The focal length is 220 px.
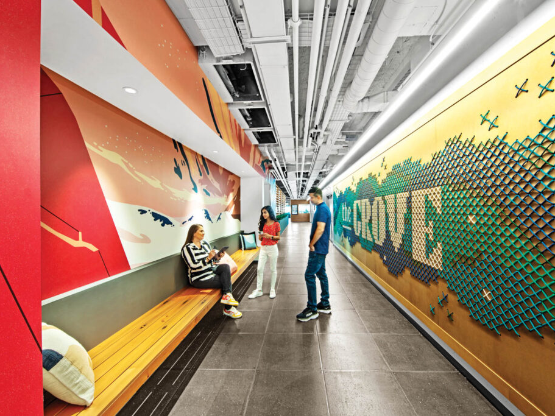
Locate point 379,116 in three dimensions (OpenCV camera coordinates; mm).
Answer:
(1666, -1479, 3570)

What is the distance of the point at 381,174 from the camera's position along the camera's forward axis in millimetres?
3918

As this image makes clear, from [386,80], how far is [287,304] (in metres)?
3.96

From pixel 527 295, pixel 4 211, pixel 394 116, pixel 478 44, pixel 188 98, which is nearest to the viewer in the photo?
pixel 4 211

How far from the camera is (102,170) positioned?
2.14 meters

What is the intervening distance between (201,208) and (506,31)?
14.3ft

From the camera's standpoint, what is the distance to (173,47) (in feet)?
7.16

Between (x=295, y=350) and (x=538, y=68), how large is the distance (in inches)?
114

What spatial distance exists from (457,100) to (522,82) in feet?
1.97

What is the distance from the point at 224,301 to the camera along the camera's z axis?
9.81 feet

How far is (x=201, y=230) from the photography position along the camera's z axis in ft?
10.8

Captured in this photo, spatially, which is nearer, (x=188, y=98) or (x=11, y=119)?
(x=11, y=119)

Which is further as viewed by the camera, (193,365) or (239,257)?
(239,257)

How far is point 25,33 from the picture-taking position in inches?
39.2

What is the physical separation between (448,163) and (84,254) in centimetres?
345

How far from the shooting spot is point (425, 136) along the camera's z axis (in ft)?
8.50

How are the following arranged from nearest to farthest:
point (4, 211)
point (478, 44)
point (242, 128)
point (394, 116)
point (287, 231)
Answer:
point (4, 211), point (478, 44), point (394, 116), point (242, 128), point (287, 231)

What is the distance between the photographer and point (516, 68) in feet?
5.02

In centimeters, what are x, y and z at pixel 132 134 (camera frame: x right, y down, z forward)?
(-163, -83, 255)

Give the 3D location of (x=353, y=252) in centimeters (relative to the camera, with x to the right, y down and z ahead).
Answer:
(198, 116, 575)

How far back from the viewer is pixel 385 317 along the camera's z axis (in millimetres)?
2924

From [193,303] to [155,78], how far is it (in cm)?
244

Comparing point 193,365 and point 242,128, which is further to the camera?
point 242,128
